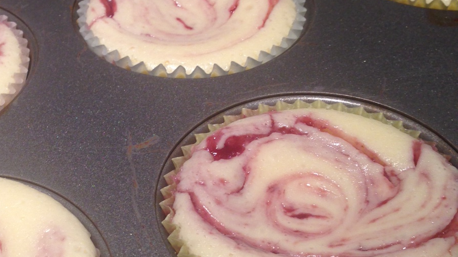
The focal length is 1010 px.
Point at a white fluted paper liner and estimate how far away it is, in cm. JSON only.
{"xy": [196, 69], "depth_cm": 29.0}
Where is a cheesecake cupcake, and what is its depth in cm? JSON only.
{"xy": [191, 13], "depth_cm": 31.9}
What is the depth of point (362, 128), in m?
0.269
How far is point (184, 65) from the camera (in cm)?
29.1
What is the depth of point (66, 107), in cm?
28.1
